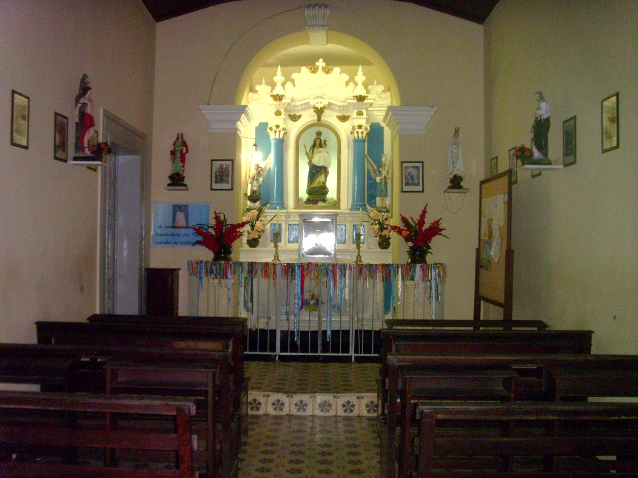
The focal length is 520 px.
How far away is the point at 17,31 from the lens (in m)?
3.89

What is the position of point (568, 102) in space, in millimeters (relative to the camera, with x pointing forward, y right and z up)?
(4441, 2114, 1159)

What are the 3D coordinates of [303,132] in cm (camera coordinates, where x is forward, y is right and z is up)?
(916, -26, 186)

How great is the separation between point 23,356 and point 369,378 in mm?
3104

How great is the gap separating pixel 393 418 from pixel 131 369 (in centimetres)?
146

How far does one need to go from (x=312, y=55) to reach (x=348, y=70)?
70 cm

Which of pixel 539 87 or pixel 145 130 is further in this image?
pixel 145 130

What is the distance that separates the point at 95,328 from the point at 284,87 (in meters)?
6.44

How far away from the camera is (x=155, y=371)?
2811 mm

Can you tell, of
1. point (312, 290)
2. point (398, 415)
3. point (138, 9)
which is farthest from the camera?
point (312, 290)

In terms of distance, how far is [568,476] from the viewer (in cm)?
213

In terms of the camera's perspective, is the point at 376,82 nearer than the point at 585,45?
No

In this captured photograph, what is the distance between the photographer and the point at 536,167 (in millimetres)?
4492

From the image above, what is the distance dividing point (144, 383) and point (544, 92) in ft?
14.2

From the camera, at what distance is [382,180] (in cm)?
860

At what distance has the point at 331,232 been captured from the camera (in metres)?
7.69

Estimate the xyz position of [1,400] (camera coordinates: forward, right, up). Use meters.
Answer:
(2.09, -1.26, -0.64)

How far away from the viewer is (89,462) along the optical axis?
3.27 meters

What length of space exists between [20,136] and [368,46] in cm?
456

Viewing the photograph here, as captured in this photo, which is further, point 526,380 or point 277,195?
point 277,195

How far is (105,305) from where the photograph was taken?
551 centimetres

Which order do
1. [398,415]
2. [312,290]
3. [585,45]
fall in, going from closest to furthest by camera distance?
[398,415]
[585,45]
[312,290]

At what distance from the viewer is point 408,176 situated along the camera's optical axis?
6.84 metres
